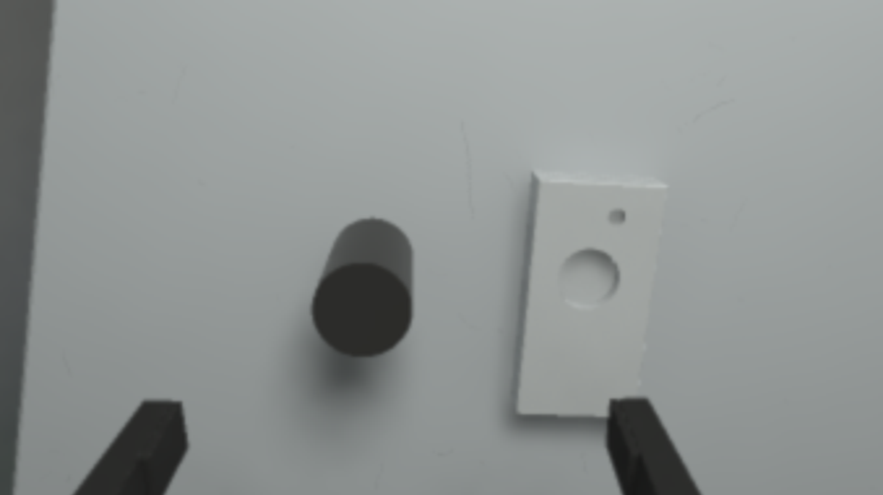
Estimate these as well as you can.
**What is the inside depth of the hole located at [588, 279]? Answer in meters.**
0.006

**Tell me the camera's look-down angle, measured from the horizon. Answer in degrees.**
74

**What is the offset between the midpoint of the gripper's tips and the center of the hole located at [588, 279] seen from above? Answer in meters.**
0.064

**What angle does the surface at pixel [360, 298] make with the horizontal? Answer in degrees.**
0

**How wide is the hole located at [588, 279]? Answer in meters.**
0.022

